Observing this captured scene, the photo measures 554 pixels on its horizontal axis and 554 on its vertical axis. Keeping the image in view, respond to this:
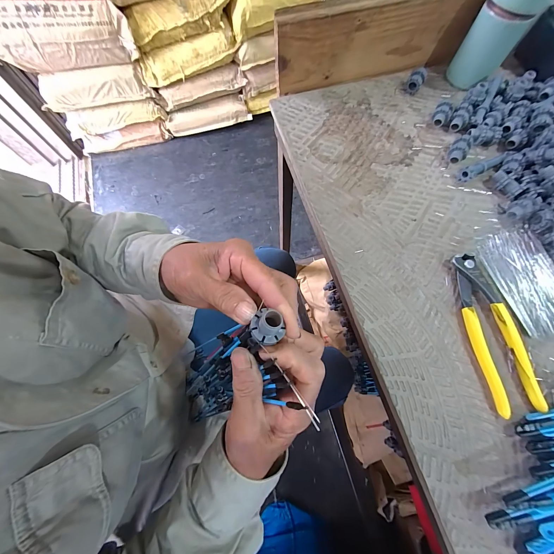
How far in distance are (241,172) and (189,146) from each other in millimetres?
308

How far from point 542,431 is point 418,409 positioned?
103 millimetres

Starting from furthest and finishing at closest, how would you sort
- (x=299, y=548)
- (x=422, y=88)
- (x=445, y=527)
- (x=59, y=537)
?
(x=299, y=548)
(x=422, y=88)
(x=445, y=527)
(x=59, y=537)

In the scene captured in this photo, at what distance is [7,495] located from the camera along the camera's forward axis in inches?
5.81

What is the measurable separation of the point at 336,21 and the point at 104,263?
1.322 ft

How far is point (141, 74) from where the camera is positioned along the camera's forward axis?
1.08 m

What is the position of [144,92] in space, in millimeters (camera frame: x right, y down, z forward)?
(-569, -791, 1117)

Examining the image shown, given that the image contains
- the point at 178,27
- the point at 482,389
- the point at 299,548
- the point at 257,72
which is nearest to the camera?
the point at 482,389

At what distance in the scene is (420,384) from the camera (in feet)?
0.87

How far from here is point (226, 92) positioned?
1.23m

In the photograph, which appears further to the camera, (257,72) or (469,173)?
(257,72)

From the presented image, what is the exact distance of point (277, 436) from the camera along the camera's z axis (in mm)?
187

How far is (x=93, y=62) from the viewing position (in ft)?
3.27

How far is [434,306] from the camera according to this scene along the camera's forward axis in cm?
29.3

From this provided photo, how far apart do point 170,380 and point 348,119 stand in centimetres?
45.7

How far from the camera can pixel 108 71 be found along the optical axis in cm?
102.5

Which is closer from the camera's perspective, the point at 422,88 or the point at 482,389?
the point at 482,389

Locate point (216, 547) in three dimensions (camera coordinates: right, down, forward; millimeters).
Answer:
(-49, 218, 210)

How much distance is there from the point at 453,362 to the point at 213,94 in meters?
1.41

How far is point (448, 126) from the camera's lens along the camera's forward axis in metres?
0.37

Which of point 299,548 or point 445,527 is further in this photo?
point 299,548

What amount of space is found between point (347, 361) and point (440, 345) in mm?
239

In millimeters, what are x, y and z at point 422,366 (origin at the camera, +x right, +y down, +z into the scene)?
(151, 93, 270)
